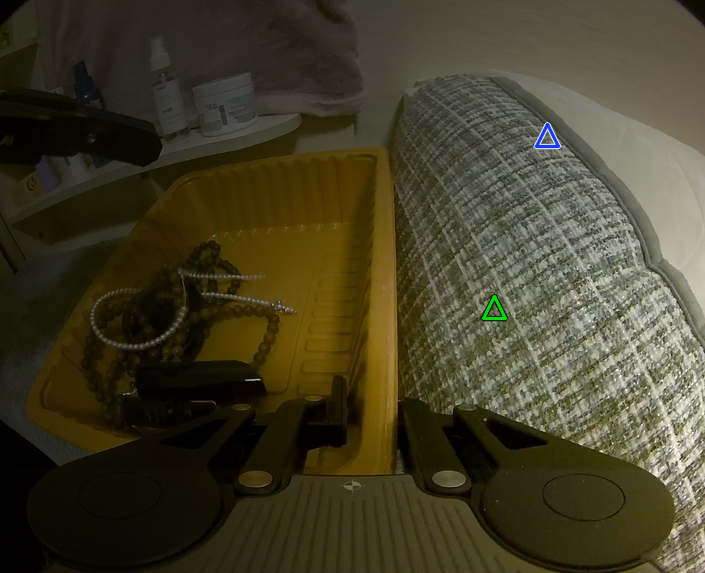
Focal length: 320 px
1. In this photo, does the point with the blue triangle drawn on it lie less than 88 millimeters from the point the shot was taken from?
No.
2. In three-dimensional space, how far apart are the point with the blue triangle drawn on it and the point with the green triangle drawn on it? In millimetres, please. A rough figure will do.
roughly 98 millimeters
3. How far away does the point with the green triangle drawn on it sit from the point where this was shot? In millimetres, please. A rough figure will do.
That's 124 millimeters.
